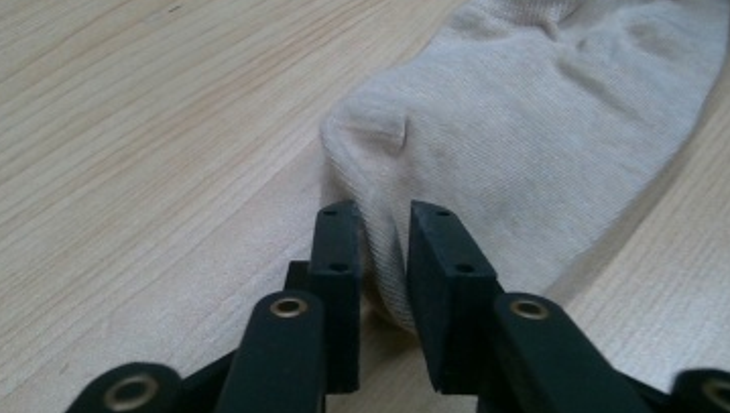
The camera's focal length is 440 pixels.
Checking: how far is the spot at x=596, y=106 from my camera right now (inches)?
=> 6 inches
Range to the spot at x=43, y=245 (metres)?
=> 0.13 metres
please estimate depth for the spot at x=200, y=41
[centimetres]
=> 17 centimetres
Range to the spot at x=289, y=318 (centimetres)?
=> 7 centimetres
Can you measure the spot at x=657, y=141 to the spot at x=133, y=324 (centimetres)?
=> 16 centimetres
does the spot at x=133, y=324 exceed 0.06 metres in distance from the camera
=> Yes
